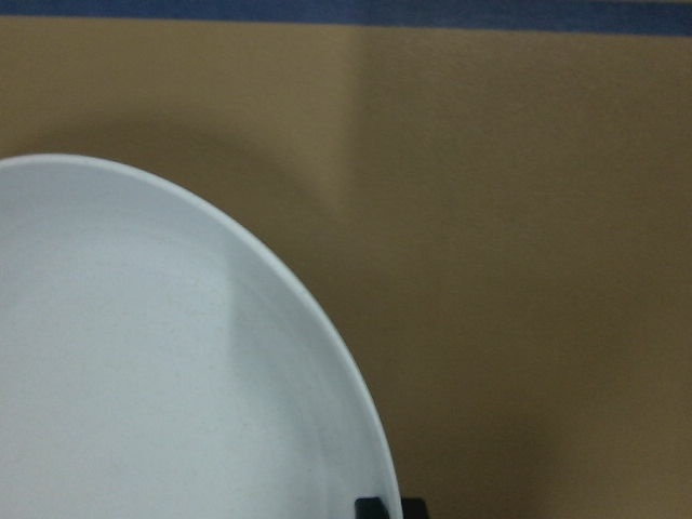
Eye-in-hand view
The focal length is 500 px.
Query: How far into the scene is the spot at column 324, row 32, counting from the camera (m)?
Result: 0.171 m
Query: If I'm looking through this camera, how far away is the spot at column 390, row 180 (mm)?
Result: 172 mm
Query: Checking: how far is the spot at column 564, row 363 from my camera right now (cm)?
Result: 16.8 cm
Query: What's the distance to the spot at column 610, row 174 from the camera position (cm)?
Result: 16.1 cm
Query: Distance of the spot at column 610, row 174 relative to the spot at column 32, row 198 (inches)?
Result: 7.4 in
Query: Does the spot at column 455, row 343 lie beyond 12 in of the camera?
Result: no
